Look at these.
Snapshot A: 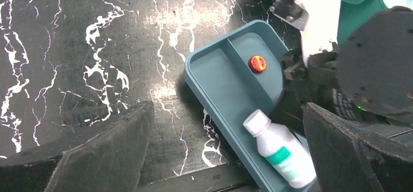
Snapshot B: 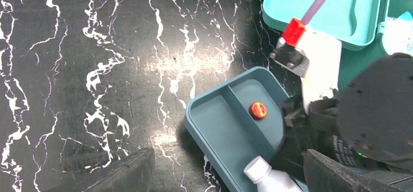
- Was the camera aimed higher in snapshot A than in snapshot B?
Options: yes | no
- no
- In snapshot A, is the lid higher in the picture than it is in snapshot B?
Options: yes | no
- yes
